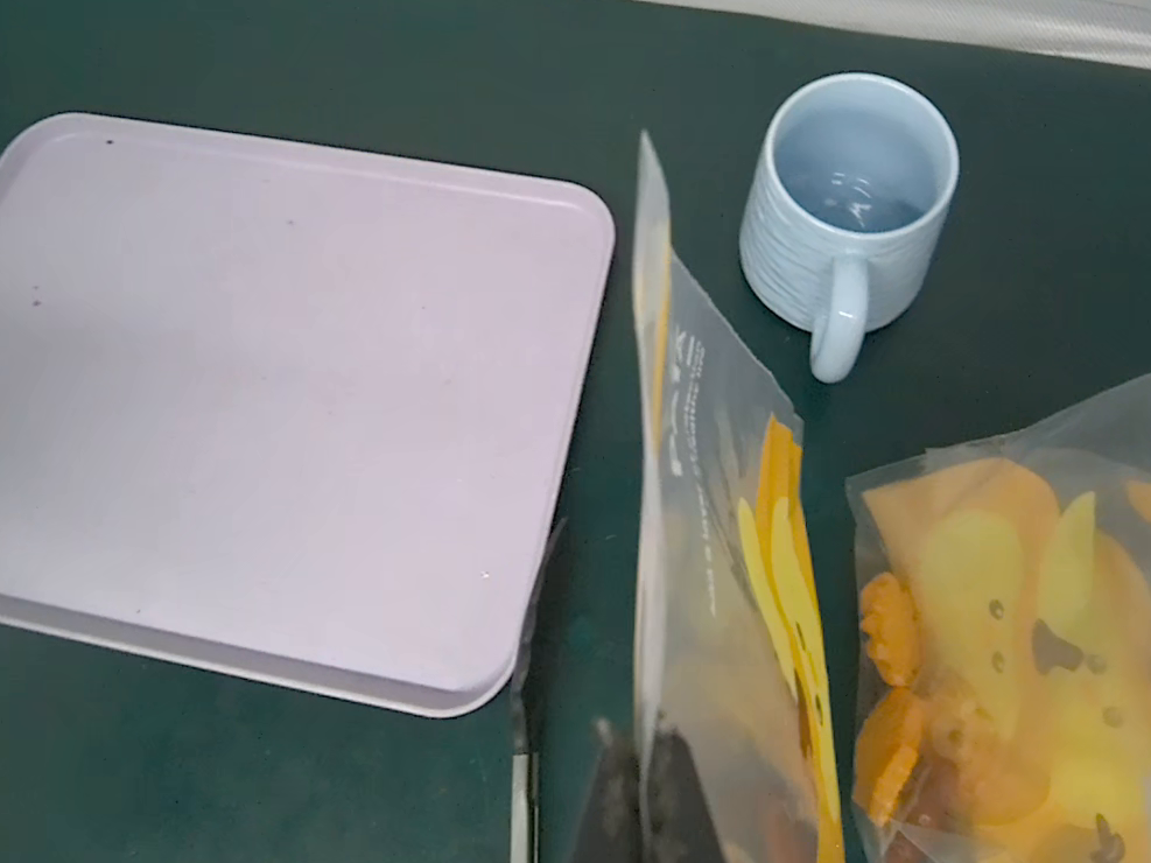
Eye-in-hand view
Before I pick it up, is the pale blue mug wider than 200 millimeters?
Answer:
no
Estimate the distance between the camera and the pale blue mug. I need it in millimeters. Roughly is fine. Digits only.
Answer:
421
